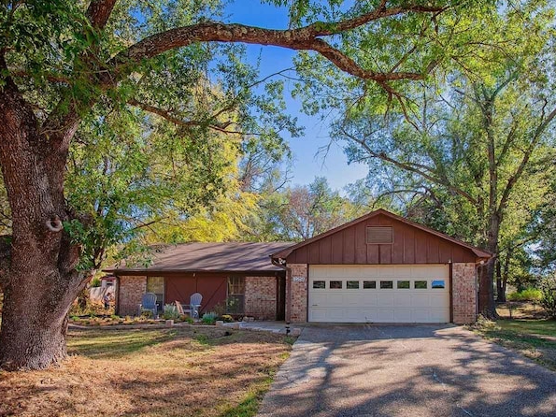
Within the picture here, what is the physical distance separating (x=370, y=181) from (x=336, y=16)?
1707 centimetres

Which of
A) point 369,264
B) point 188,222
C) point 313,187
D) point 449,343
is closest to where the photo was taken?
point 449,343

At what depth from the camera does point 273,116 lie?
10734 mm

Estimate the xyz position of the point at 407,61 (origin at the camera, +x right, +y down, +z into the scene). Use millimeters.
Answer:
(2681, -3039, 9668)

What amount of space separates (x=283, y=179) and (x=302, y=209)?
293 cm

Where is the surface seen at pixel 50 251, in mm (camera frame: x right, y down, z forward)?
(-3205, 613, 6571)

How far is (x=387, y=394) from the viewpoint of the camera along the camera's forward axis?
6617 millimetres

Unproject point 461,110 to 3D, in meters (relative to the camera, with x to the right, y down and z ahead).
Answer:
(8.60, -4.59, 22.01)

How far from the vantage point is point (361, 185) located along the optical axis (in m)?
25.8

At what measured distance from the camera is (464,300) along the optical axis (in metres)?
16.0

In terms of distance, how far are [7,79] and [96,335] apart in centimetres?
870

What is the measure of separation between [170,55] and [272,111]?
368 centimetres

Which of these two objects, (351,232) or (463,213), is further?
(463,213)

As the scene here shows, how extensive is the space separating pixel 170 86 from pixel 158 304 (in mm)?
12735

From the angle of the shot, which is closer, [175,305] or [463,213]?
[175,305]

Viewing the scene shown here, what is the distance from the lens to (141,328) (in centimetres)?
1445

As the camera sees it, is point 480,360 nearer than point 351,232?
Yes

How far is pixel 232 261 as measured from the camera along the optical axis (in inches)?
781

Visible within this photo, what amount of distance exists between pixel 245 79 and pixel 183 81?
1.66 m

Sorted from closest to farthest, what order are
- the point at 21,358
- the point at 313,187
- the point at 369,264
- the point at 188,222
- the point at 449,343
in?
the point at 21,358 → the point at 449,343 → the point at 369,264 → the point at 188,222 → the point at 313,187

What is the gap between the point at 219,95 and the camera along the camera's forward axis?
11.8 m

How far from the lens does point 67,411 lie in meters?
5.28

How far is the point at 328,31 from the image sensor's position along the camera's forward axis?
24.2 ft
